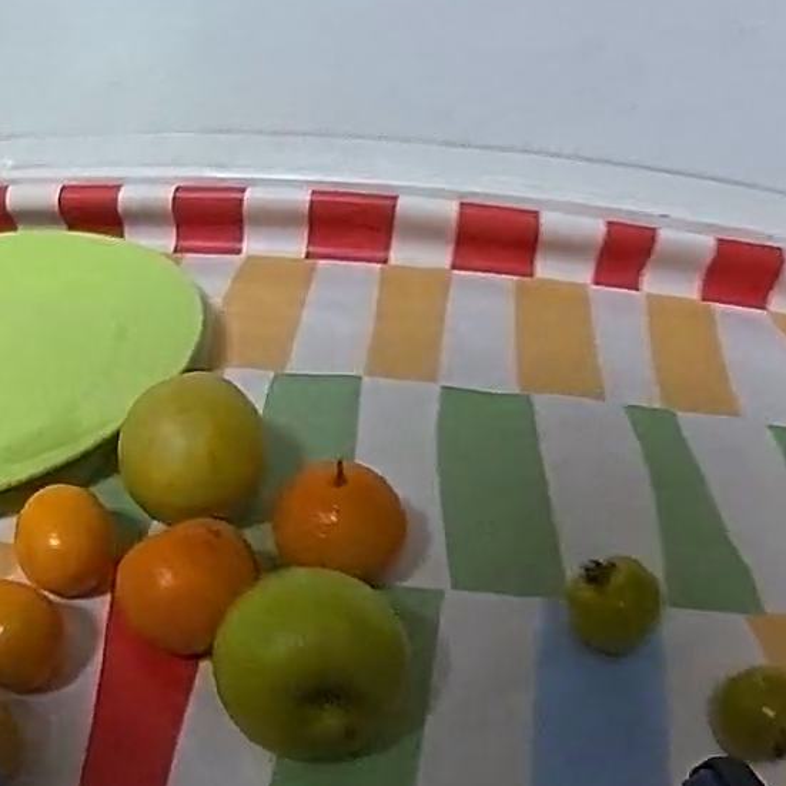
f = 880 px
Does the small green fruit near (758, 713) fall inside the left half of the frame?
no
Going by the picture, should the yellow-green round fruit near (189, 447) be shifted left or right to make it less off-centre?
right
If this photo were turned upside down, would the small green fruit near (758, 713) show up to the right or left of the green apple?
left
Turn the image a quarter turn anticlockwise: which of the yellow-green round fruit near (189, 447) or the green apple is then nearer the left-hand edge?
the yellow-green round fruit
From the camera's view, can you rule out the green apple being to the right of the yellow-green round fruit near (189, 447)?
no
